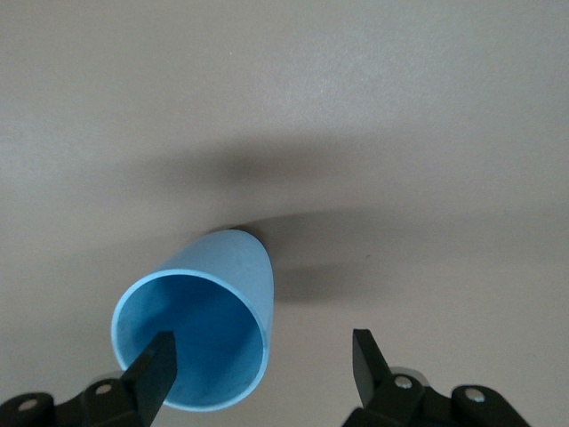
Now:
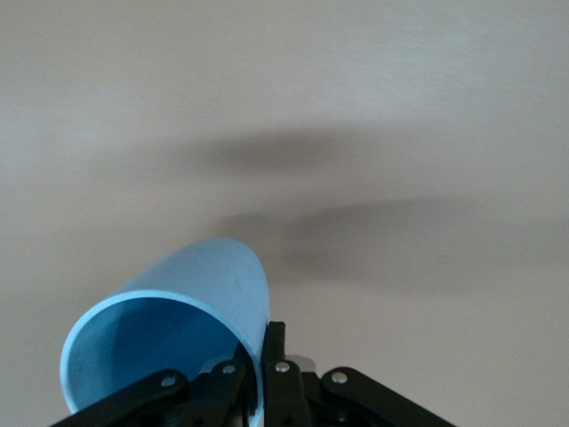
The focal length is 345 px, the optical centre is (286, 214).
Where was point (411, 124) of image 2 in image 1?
[321, 122]
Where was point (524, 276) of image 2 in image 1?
[451, 269]
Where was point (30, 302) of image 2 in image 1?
out of view
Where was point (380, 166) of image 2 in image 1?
[295, 168]
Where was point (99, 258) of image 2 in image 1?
[11, 287]
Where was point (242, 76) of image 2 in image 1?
[143, 82]
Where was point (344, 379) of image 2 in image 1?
on the gripper
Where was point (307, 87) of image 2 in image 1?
[211, 90]
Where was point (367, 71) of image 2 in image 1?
[271, 70]
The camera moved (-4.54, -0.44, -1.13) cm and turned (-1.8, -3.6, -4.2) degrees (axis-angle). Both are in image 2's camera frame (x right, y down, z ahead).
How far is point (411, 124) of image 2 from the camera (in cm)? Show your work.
In image 1: (321, 122)
Lens distortion: small
Without the rotation = (321, 122) rotated by (1.8, 3.6, 4.2) degrees = (351, 113)
Parallax in x = 351 - 411 = -60 px
Pixels from centre = 351 - 286 = 65 px
Depth = (focal length * move right - pixels from centre * move ahead) / parallax = (345 * (-4.54) - 65 * (-1.13)) / (-60) = (-1566.3 - (-73.45)) / (-60) = -1492.85 / (-60) = 24.9 cm
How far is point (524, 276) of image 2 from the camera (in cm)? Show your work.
In image 1: (451, 269)
Lens distortion: small
Without the rotation = (451, 269) rotated by (1.8, 3.6, 4.2) degrees = (473, 273)
Parallax in x = 473 - 524 = -51 px
Pixels from centre = 473 - 286 = 187 px
Depth = (focal length * move right - pixels from centre * move ahead) / parallax = (345 * (-4.54) - 187 * (-1.13)) / (-51) = (-1566.3 - (-211.31)) / (-51) = -1354.99 / (-51) = 26.6 cm
